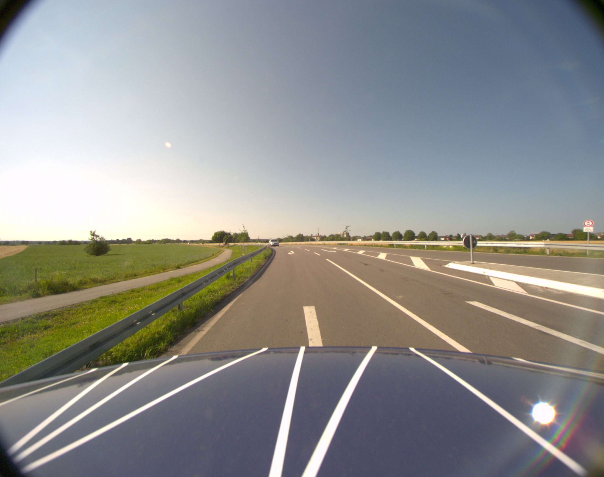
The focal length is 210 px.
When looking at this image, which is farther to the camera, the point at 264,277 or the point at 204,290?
the point at 264,277

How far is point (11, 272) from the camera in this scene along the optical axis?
19.2 m

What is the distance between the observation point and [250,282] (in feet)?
27.1

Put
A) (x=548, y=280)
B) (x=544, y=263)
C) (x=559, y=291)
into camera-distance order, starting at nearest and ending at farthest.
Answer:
(x=559, y=291)
(x=548, y=280)
(x=544, y=263)

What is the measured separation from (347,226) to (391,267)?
1412 inches

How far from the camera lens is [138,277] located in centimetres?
1633

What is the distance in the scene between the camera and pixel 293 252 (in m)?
22.2

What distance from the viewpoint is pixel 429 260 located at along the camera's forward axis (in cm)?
1244

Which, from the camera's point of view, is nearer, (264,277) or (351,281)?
(351,281)

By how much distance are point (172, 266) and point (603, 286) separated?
28.2 metres

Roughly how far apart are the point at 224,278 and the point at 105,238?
68815mm

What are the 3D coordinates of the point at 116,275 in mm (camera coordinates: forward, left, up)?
(15190, 13396, -2510)

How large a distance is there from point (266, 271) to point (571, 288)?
10.2 meters

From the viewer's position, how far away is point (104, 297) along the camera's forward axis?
960cm

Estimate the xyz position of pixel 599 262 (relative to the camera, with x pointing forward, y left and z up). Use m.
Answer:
(9.94, -13.88, -1.00)

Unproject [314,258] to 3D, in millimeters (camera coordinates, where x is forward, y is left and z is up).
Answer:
(15675, -798, -1328)

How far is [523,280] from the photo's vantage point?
21.1ft

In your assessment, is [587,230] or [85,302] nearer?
[85,302]

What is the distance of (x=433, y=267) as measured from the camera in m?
10.1

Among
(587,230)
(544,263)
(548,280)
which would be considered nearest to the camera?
(548,280)

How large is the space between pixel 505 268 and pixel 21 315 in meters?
17.3

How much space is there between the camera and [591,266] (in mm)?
8988

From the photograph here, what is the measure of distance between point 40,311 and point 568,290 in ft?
52.7
